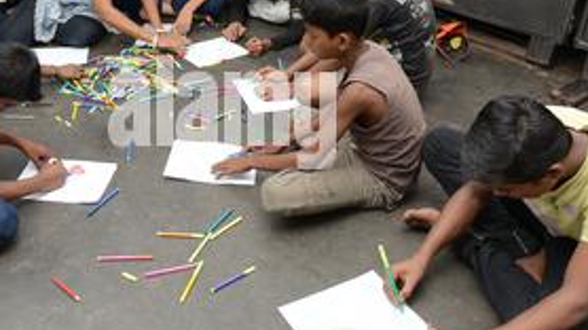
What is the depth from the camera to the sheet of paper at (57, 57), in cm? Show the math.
Edge pixels: (33, 51), (89, 51)
Actual size parallel to the image plane: about 31.9 cm
Size in pixels = 89 - 33 = 56 px
Focal length: about 670 px
Distance = focal length * actual size / size in pixels = 670 * 31.9 / 56 = 381.7 cm
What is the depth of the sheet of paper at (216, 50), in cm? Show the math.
Edge pixels: (185, 59), (242, 46)
Actual size parallel to the image plane: about 34.9 cm
Size in pixels = sqrt((242 - 185)^2 + (59 - 46)^2) = 58 px
Distance = focal length * actual size / size in pixels = 670 * 34.9 / 58 = 403.2 cm
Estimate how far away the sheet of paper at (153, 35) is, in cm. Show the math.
Edge pixels: (135, 43), (172, 24)
Actual size parallel to the image plane: about 24.6 cm
Size in pixels = sqrt((172 - 135)^2 + (43 - 24)^2) = 42 px
Distance = focal length * actual size / size in pixels = 670 * 24.6 / 42 = 392.4 cm
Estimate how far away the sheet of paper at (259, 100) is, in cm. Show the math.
Edge pixels: (233, 79), (294, 108)
Actual size parallel to the image plane: about 34.5 cm
Size in pixels = sqrt((294 - 233)^2 + (108 - 79)^2) = 68 px
Distance = focal length * actual size / size in pixels = 670 * 34.5 / 68 = 339.9 cm
